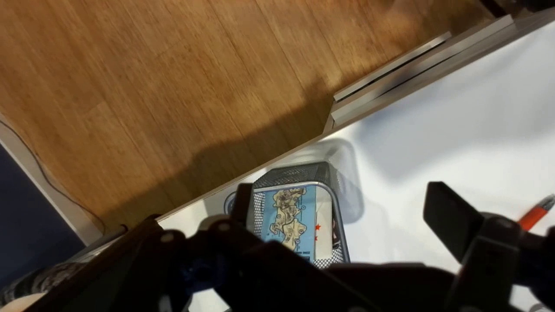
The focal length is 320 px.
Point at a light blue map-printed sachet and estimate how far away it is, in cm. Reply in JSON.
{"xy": [289, 203], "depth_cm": 31.1}
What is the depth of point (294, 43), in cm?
105.9
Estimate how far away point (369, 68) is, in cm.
103.4
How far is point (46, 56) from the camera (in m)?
1.271
